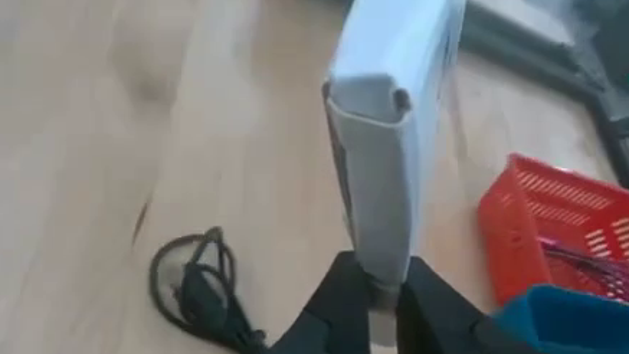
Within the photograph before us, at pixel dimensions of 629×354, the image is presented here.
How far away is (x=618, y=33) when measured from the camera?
3.176 meters

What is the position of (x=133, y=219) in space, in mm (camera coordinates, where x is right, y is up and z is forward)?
(-96, -23, 254)

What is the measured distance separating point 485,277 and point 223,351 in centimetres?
20.4

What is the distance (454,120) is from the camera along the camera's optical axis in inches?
17.13

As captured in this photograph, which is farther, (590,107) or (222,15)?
(590,107)

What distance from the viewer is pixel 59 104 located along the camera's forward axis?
27.5 centimetres

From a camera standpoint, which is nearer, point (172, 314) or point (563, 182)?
point (172, 314)

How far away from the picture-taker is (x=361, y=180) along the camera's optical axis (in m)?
0.069

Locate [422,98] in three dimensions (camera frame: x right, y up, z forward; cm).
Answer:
(1.4, 1.0, 6.1)

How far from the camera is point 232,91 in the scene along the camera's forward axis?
0.337 meters

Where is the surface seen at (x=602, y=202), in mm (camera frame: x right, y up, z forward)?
(252, -22, 392)

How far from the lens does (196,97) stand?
32.1 centimetres

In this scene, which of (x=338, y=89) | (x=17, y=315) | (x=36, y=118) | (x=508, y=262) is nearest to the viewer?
(x=338, y=89)

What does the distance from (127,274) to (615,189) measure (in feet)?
1.251

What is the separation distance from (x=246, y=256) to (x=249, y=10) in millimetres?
223

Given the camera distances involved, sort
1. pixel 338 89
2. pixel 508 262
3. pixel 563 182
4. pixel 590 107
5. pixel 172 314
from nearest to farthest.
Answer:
pixel 338 89, pixel 172 314, pixel 508 262, pixel 563 182, pixel 590 107

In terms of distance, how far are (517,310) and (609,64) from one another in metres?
3.597

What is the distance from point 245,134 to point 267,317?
126 millimetres

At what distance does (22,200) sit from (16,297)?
0.163 ft

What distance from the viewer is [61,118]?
0.887ft

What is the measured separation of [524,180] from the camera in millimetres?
361

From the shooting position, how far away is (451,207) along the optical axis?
14.37 inches

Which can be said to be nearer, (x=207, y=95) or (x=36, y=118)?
(x=36, y=118)
